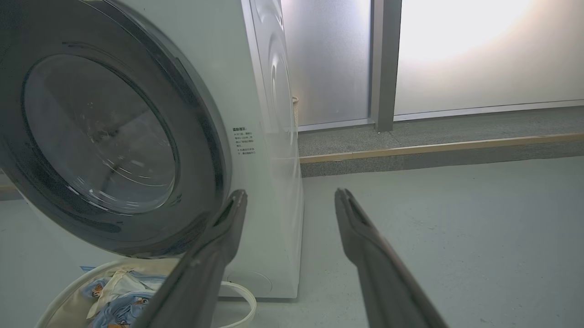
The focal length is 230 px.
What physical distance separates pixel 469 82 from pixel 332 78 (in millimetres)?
732

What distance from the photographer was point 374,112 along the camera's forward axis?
124.8 cm

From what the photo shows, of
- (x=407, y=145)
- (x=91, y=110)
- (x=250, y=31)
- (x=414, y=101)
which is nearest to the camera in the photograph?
(x=250, y=31)

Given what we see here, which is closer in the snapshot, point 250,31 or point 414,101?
point 250,31

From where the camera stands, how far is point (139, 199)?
46.2cm

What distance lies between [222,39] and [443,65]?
1.277 m

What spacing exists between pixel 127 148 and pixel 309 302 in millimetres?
556

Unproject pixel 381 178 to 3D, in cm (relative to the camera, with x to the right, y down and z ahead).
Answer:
(43.6, 7.6, 106.0)

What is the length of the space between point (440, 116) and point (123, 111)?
1.427 metres

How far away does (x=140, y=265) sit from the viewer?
1.644 ft

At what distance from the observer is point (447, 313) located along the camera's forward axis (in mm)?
500

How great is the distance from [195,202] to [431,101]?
1.339 meters

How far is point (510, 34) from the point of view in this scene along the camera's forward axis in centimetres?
103.6

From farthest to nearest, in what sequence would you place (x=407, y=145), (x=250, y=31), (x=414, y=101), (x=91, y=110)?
(x=414, y=101), (x=407, y=145), (x=91, y=110), (x=250, y=31)

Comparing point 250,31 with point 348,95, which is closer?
point 250,31

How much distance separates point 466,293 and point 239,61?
2.402ft

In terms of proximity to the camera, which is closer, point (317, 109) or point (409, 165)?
point (409, 165)

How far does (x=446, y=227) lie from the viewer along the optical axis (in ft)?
2.432

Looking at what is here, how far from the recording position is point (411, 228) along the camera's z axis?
2.500 feet

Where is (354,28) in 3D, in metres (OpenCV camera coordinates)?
(0.326, -0.673, 1.109)

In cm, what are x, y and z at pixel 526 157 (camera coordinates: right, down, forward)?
(110.0, -2.1, 98.8)

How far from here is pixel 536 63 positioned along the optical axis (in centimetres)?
107.5

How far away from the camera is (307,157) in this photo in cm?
108.9
